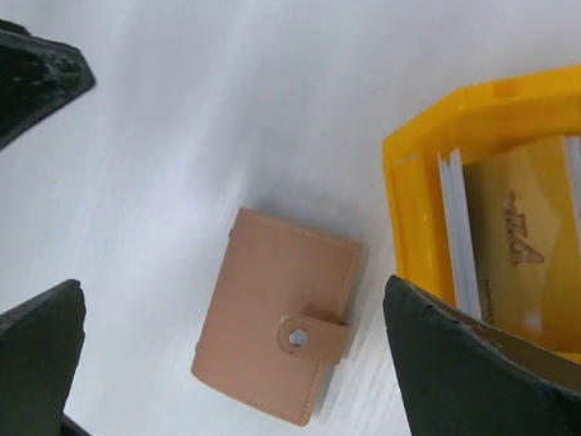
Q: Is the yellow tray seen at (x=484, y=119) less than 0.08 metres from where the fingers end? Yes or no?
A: no
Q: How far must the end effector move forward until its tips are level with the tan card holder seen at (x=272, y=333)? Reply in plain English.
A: That'd be 0.051 metres.
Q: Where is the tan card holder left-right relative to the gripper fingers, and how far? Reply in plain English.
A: 0.017 metres to the right, more or less.
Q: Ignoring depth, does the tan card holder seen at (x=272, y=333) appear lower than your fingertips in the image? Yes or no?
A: Yes.
